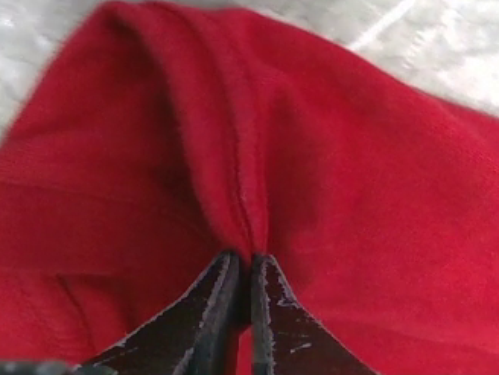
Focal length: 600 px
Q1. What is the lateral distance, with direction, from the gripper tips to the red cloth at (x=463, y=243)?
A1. Around 2.5 in right.

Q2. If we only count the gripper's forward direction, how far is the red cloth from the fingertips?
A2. Approximately 0.9 in.

